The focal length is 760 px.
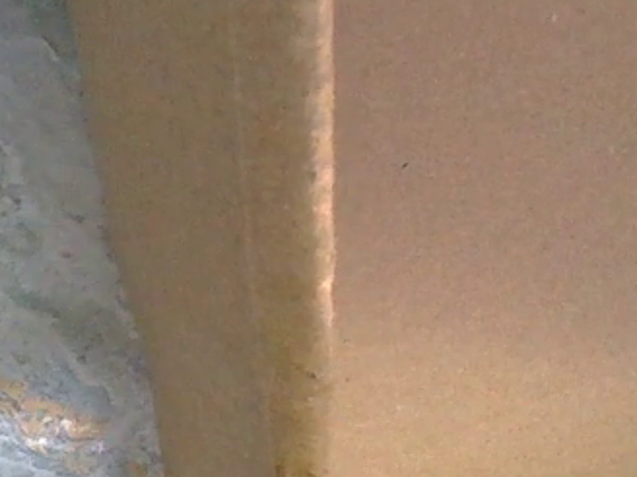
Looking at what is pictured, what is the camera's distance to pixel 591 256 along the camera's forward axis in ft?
0.50

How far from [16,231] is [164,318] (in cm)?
2.4

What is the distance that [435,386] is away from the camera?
0.466 feet

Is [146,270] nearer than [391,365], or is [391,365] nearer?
[146,270]

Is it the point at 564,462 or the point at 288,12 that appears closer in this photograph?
the point at 288,12

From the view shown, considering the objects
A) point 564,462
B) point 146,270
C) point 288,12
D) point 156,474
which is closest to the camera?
point 288,12

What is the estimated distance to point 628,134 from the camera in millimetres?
147

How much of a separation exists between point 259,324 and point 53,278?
0.04m

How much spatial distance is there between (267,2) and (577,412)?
13.1 centimetres

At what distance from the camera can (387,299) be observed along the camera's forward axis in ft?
0.42

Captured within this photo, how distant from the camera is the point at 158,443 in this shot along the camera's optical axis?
0.12 m

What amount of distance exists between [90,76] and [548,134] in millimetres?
80

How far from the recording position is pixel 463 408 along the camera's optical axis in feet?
0.49

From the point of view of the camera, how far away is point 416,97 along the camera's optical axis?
4.70 inches

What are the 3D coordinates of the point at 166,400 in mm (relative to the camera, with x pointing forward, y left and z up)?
(112, 23, -24)

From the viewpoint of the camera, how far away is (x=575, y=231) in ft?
0.49

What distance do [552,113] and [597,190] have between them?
0.84 inches

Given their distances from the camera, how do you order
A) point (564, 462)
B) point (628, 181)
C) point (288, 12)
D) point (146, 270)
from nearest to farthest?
1. point (288, 12)
2. point (146, 270)
3. point (628, 181)
4. point (564, 462)

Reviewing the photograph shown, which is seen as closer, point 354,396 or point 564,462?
point 354,396

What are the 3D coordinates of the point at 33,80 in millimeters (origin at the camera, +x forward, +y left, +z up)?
(98, 37, 20)

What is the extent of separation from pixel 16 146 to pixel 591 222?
106 millimetres

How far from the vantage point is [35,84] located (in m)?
0.10

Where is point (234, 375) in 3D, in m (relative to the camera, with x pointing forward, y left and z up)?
(0.085, 0.010, -0.015)
